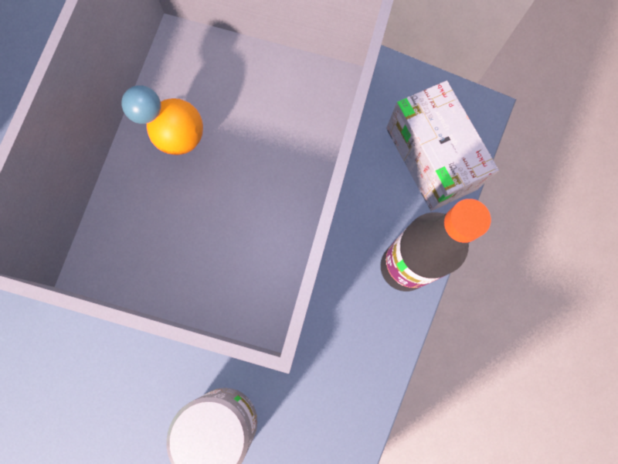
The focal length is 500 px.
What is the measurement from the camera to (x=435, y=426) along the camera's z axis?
52.23 inches

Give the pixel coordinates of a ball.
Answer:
(141, 104)

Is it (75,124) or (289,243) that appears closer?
(75,124)

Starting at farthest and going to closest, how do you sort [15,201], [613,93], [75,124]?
1. [613,93]
2. [75,124]
3. [15,201]

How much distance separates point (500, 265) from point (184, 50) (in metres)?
1.11

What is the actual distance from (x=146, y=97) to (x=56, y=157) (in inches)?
4.37

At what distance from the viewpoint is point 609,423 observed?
133.9 centimetres

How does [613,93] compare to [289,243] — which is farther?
[613,93]

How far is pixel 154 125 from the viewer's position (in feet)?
1.78

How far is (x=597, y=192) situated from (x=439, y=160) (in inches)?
46.61

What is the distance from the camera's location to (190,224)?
1.958 ft

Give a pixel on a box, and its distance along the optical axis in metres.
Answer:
(439, 145), 0.553 metres

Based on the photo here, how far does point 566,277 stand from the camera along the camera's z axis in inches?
56.14

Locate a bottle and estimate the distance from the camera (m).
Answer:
[433,245], 0.421 m

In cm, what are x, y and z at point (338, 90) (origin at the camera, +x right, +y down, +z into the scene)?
(3.9, -18.4, 64.1)

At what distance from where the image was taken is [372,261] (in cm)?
59.5

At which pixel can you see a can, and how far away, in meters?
(212, 429), 0.446 meters

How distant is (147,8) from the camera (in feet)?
2.01

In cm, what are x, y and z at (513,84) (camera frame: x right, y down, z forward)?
(64.3, -46.3, 156.0)

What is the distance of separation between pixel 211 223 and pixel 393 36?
783 millimetres

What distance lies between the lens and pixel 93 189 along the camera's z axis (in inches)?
23.77
